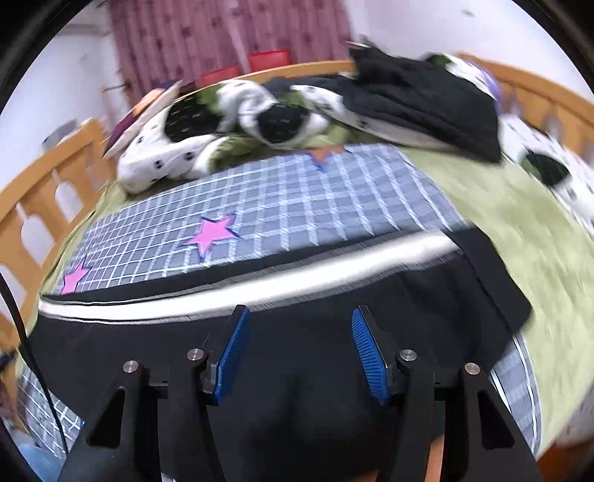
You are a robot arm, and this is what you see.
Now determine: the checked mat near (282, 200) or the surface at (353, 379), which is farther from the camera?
The checked mat near (282, 200)

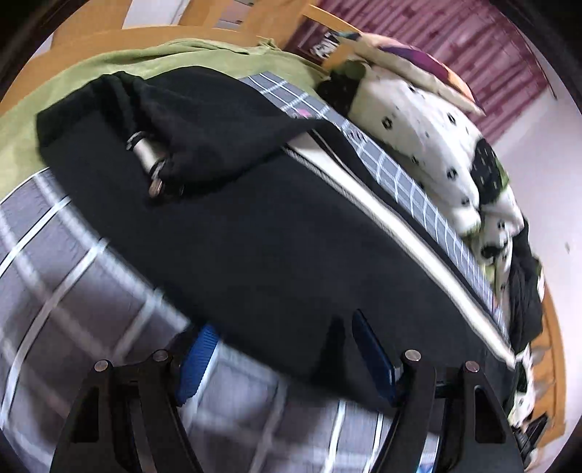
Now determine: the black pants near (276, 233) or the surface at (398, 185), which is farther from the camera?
The surface at (398, 185)

